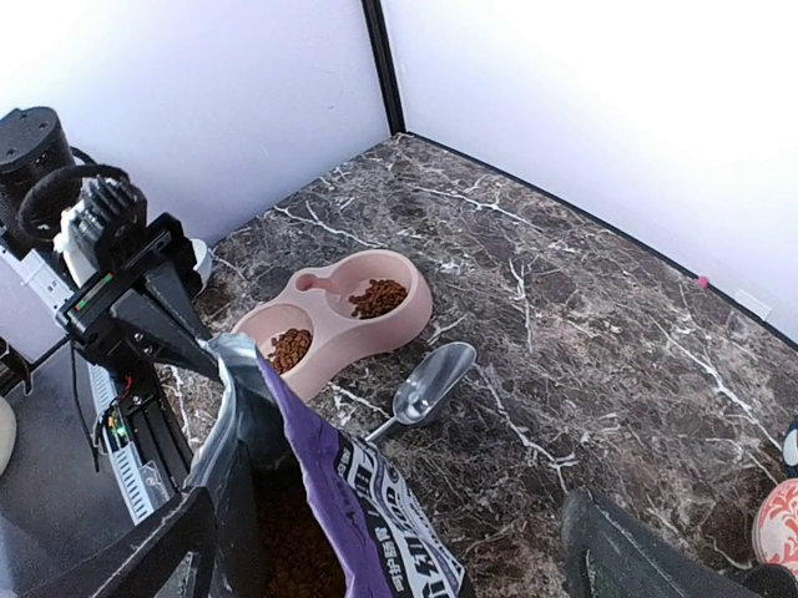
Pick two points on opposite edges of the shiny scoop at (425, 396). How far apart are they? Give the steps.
True size ≈ 5.2 cm
Edges: (405, 381), (440, 408)
Apparent size = sqrt((440 - 405)^2 + (408 - 381)^2) = 44 px
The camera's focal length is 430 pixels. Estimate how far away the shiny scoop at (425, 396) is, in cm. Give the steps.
Depth = focal length * true size / apparent size = 430 * 5.2 / 44 = 50.8 cm
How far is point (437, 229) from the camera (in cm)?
70.5
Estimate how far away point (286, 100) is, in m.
0.790
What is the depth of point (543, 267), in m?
0.611
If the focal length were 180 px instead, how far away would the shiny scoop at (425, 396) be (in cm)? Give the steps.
Depth = focal length * true size / apparent size = 180 * 5.2 / 44 = 21.3 cm
